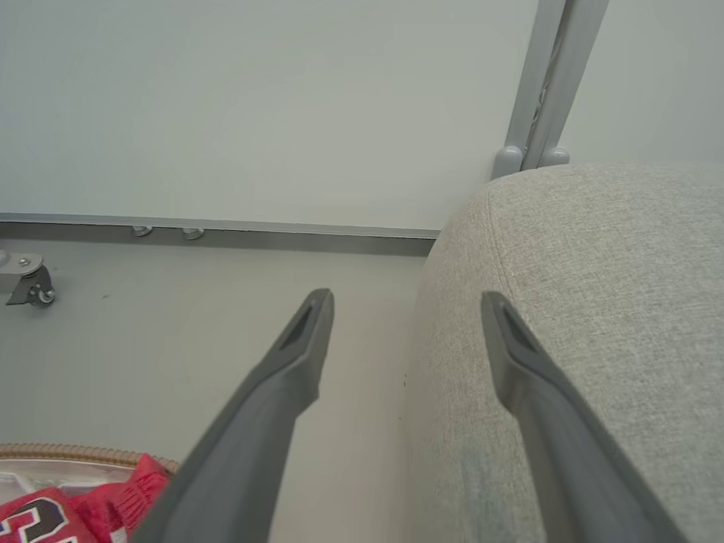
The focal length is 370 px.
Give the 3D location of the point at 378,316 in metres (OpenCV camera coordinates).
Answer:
(0.031, 0.076, 0.638)

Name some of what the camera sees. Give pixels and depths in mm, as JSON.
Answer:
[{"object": "metal post", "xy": [551, 84], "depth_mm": 487}, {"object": "castor leg", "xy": [24, 283], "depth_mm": 647}]

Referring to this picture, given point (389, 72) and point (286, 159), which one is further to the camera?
point (286, 159)

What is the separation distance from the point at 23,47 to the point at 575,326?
2.449 ft

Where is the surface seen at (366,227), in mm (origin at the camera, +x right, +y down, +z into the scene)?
(11, -80, 675)

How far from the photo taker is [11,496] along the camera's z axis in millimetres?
332

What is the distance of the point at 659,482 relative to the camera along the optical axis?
4.24 inches

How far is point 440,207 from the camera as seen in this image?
629mm

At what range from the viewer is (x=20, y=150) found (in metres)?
0.646

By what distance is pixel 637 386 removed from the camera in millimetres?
132

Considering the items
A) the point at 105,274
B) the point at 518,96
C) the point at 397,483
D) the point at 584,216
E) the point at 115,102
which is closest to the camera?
the point at 584,216

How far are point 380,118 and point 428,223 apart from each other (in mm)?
195

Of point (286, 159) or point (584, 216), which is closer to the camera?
point (584, 216)

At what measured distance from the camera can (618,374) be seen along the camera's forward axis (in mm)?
138

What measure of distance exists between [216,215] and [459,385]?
60.9 centimetres

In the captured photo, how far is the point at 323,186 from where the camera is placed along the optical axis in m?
0.631

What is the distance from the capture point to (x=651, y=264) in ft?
0.568

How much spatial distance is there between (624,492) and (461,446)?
130mm
